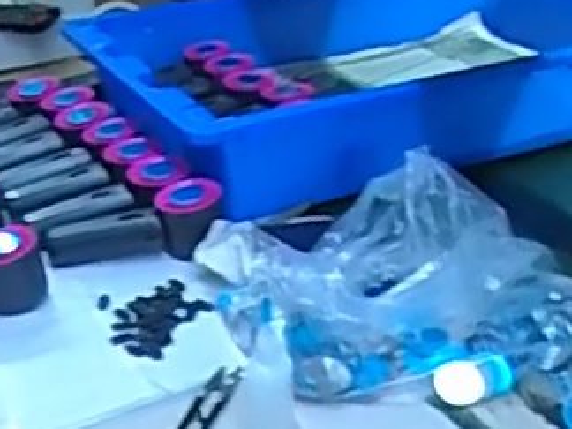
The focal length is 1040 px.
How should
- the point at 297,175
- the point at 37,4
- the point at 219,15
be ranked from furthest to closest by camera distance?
the point at 37,4 > the point at 219,15 > the point at 297,175

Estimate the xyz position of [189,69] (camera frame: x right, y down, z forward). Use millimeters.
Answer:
(-113, -170, 1212)

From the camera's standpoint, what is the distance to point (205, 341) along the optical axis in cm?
79.3

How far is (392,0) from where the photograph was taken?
1.40 meters

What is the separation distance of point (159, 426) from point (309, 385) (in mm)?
105

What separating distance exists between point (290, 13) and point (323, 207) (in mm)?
429

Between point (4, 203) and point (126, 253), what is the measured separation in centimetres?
15.2

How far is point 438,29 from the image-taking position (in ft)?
4.71

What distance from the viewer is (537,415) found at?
70.2 cm

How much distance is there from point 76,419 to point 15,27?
807 millimetres

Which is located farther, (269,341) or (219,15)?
(219,15)

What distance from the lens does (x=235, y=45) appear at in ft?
4.33

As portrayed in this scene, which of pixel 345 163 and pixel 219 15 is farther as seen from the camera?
pixel 219 15

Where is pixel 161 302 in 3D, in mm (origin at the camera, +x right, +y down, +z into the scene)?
(-101, 72, 843)

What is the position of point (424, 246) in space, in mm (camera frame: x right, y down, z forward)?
(109, 25, 836)

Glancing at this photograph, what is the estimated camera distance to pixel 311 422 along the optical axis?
702 millimetres

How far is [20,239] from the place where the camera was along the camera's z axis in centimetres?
83.3

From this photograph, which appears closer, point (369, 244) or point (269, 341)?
point (269, 341)

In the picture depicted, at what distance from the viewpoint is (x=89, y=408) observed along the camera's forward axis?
2.383ft

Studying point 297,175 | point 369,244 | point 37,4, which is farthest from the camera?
point 37,4

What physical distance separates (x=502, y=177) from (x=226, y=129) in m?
0.32

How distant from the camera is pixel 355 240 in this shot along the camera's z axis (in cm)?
84.3

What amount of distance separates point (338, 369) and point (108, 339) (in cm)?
18.9
